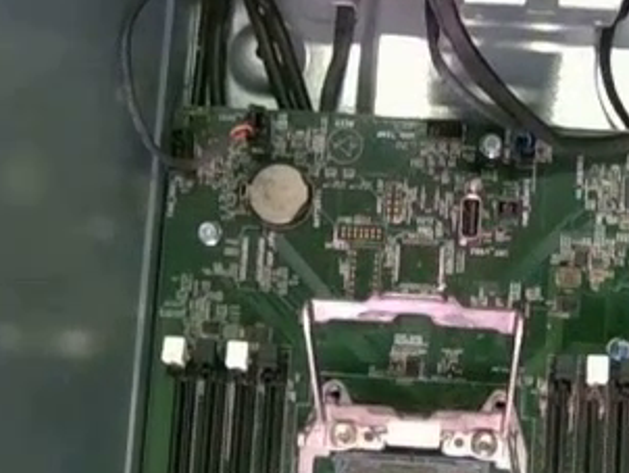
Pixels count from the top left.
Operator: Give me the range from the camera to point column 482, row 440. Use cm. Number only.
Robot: 26.2
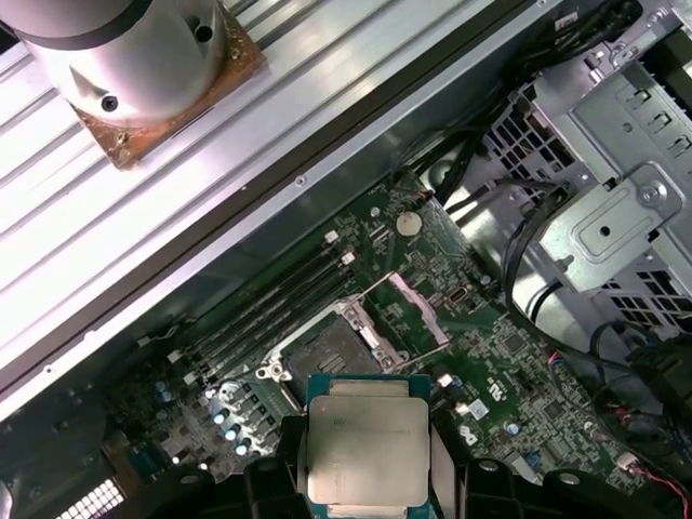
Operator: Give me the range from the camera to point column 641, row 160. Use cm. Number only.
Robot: 25.6
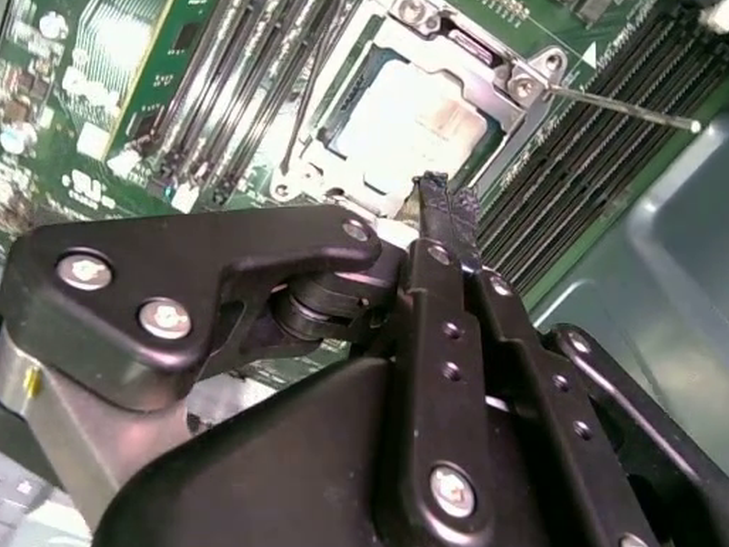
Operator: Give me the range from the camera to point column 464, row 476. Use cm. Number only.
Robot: 6.5
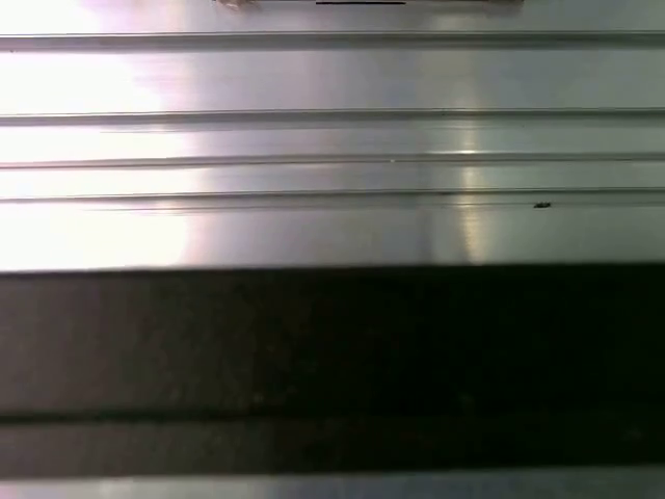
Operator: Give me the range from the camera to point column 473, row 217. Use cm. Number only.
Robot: 21.0
